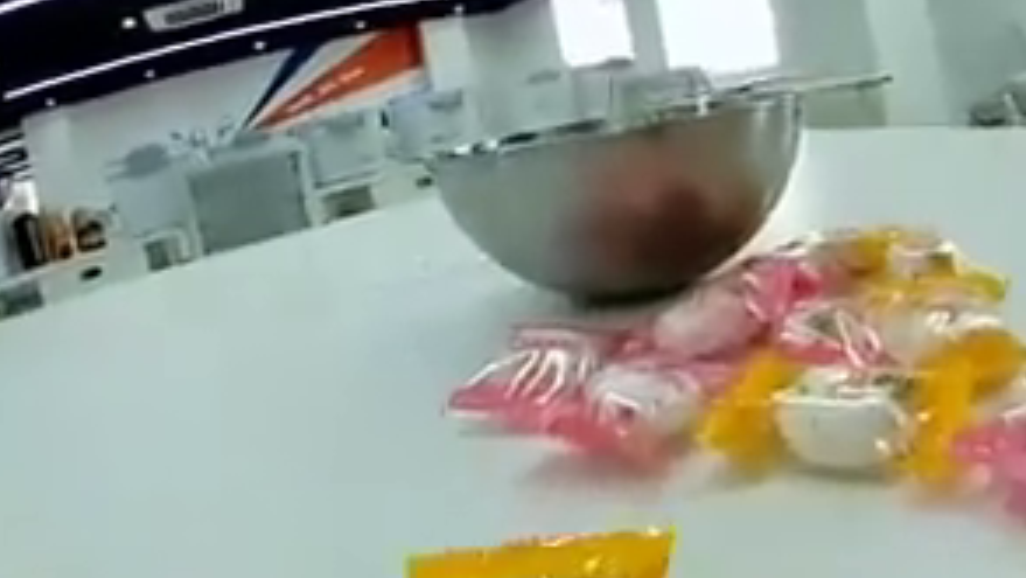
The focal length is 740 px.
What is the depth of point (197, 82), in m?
5.732
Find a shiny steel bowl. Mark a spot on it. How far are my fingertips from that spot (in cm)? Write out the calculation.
Where the fingertips would meet: at (512, 565), depth ≈ 12.4 cm
Shiny steel bowl: at (590, 211), depth ≈ 30.6 cm
Ahead = object depth - fingertip depth = 30.6 - 12.4 = 18.2 cm
Right of the fingertips ≈ 2.9 cm
Down from the fingertips ≈ -7.9 cm
Straight-line distance = sqrt(ahead^2 + right^2 + down^2) = sqrt(18.2^2 + 2.9^2 + (-7.9)^2) = 20.1 cm
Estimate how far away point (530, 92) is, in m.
2.679
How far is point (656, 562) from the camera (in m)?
0.116
